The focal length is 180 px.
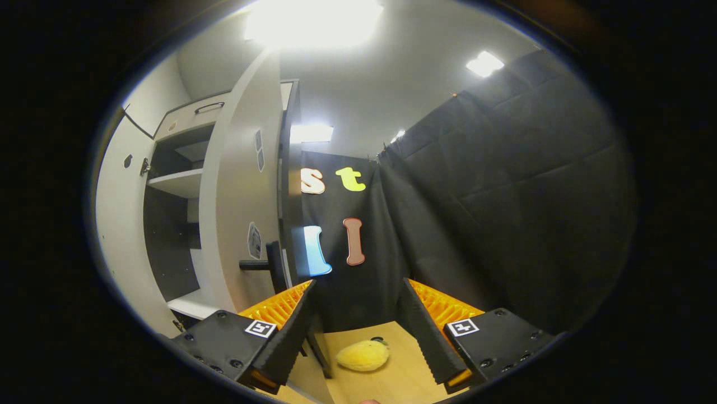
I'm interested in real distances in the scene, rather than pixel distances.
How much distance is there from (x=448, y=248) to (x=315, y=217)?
2.307 feet

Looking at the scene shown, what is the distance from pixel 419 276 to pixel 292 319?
3.278 feet

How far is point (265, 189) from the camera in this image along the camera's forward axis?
0.743ft

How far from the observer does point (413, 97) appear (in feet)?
4.87

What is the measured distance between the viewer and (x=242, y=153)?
13.4 centimetres

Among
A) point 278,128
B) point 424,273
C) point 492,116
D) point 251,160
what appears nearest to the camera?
point 251,160

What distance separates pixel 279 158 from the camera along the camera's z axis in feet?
1.05

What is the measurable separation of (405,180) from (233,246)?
3.456 ft

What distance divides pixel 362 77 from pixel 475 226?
1.68 metres

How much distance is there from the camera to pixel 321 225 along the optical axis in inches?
35.09

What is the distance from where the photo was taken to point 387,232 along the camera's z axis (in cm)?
110.9

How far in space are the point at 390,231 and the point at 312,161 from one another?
0.71 meters

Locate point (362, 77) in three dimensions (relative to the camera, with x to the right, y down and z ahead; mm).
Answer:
(34, -1389, 1269)

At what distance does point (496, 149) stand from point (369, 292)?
1042mm

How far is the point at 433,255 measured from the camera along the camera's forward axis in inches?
34.13

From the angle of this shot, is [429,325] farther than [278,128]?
No

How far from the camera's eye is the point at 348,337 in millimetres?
632

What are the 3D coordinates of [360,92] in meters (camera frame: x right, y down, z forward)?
(0.014, -1.296, 1.459)

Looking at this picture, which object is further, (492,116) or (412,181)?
(412,181)

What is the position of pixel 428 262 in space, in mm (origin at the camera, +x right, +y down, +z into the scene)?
(381, 350, 884)

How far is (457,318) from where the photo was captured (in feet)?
0.24

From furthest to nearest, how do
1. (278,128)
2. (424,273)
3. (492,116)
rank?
(424,273) → (492,116) → (278,128)

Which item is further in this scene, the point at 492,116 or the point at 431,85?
the point at 431,85
